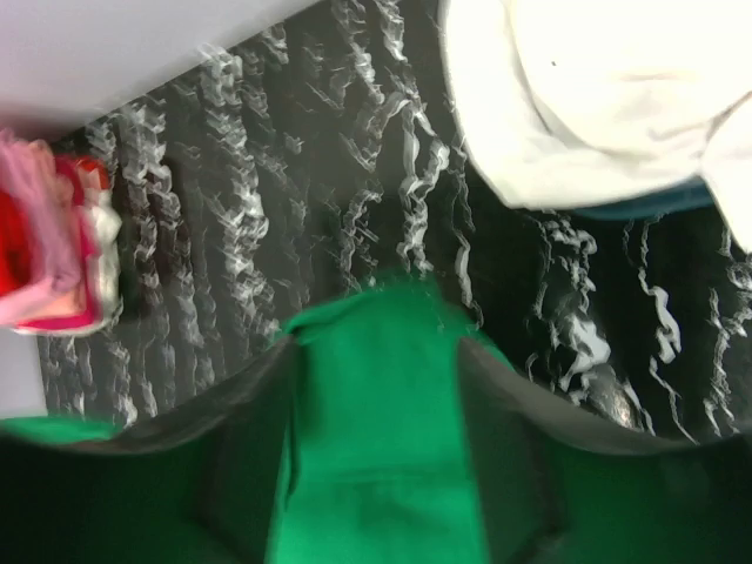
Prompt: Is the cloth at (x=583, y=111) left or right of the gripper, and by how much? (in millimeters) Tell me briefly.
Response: Something like 123 millimeters to the right.

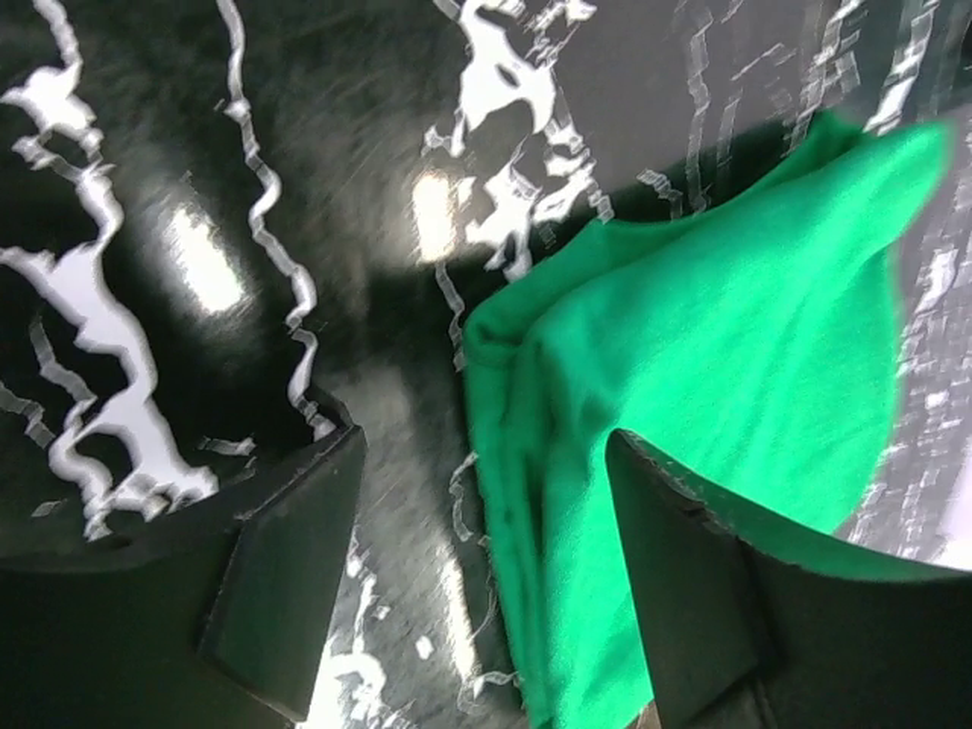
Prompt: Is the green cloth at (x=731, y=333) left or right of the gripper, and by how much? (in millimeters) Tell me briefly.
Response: Something like 77 millimeters to the right.

